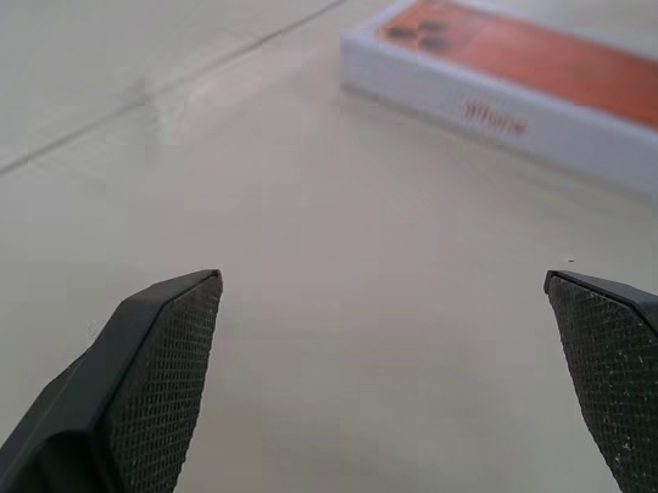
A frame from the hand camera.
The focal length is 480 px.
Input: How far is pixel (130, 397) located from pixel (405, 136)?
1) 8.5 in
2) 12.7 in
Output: 1)
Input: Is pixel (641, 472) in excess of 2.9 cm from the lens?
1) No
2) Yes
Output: 2)
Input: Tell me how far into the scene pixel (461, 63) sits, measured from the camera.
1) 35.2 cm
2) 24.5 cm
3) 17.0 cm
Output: 2)
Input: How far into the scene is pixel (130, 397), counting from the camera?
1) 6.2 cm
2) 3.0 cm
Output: 1)
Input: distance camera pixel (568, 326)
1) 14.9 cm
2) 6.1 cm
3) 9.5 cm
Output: 3)
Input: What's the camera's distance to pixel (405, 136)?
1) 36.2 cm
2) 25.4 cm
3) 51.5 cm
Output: 2)
